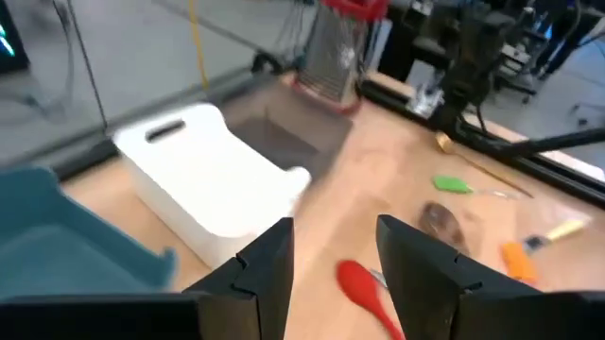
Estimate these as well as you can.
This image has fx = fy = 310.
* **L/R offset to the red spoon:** right: 2 in
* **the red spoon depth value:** 14 in
